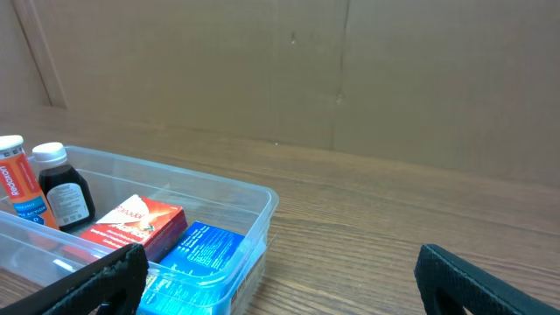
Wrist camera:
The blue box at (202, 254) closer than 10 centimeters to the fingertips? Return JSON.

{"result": false}

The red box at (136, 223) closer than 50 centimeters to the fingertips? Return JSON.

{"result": true}

